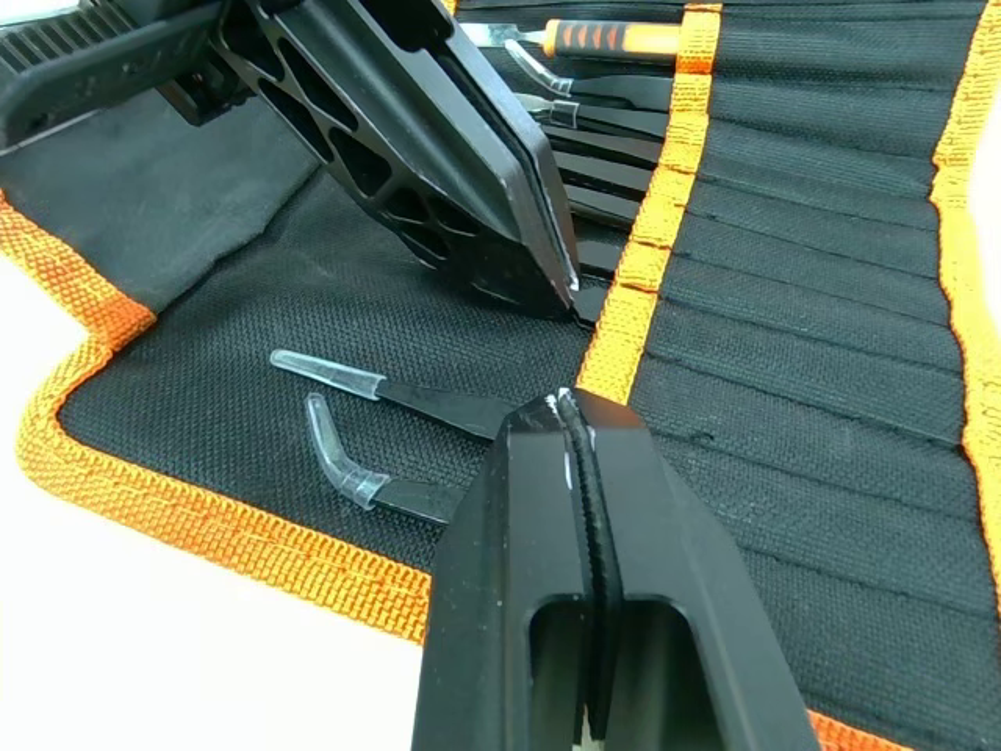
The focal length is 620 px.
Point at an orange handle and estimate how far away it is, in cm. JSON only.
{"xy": [610, 39], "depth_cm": 17.2}
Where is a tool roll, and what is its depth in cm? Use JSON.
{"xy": [779, 327], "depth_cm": 12.6}
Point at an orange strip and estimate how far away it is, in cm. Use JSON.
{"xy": [961, 274], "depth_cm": 13.3}
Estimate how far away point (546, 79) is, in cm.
18.0
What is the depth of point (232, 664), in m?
0.09
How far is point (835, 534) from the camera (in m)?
0.10
